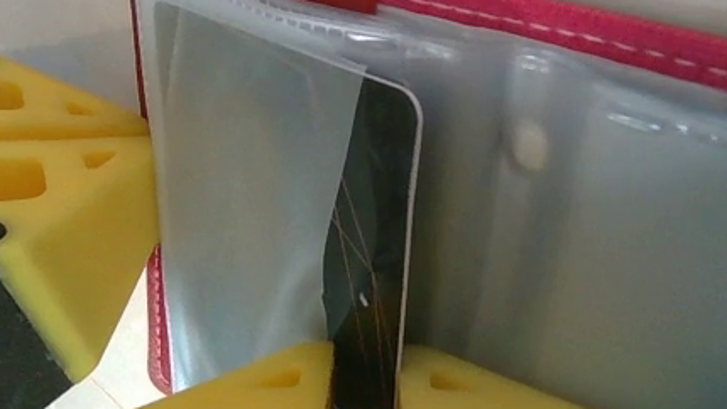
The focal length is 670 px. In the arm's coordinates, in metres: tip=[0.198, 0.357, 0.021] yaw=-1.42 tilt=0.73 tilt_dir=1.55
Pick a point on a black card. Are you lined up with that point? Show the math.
Black card: at (384, 239)
Going straight down, the gripper lands at: (366, 374)
Gap right in the image ≈ 0.006 m
Gap up in the image ≈ 0.025 m
Image right, in the arm's axes = (cos(yaw), sin(yaw)) = (cos(-1.42), sin(-1.42)) = (0.150, -0.989)
Image up, in the arm's axes = (-sin(yaw), cos(yaw)) = (0.989, 0.150)
Move = gap right × image right + gap up × image up = 0.006 × (0.150, -0.989) + 0.025 × (0.989, 0.150) = (0.026, -0.002) m
New position = tip + move = (0.198, 0.357) + (0.026, -0.002) = (0.224, 0.355) m
Distance to move = √(0.026² + (-0.002)²) = 0.026 m
Lined up (within 0.02 m)? 0.026 ≥ 0.02, so no
